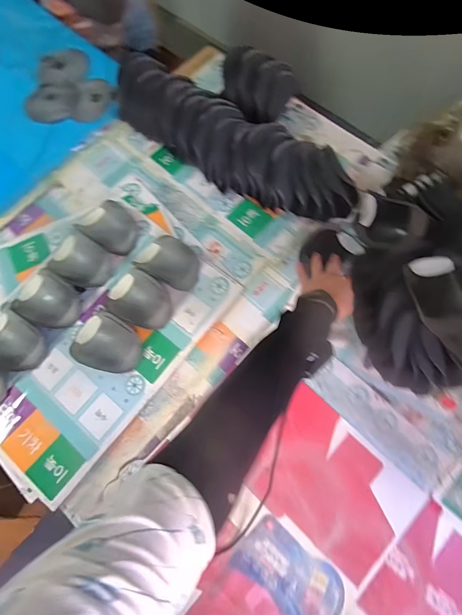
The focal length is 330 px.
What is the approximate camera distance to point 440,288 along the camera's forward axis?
568mm

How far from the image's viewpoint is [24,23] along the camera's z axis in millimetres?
1023

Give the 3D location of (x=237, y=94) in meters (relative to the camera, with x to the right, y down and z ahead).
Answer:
(0.014, -0.501, 0.780)

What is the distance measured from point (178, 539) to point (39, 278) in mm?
666

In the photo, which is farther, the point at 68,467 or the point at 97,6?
the point at 97,6

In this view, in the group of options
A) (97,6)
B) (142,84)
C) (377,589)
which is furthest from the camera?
(97,6)

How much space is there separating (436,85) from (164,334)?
2193 mm

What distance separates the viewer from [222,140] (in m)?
0.704

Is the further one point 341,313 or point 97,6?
point 97,6

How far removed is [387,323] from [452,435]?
0.251m

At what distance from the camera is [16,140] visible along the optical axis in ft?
2.899

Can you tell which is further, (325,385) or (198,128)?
(198,128)

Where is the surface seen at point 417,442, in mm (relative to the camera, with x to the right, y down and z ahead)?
(337, 244, 600)

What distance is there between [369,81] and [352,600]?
2.432 meters

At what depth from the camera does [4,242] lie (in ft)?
2.540

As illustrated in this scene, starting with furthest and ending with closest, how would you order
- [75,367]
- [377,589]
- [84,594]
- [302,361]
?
[75,367]
[377,589]
[302,361]
[84,594]

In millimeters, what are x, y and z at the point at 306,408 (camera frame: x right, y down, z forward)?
(138, 186, 609)

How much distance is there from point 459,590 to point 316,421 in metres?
0.332

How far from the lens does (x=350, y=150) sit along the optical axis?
0.825 m

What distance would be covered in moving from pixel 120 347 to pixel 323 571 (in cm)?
53.1

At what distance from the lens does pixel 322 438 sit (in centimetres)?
60.2

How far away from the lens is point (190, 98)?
74.7cm

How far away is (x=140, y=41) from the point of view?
1269mm
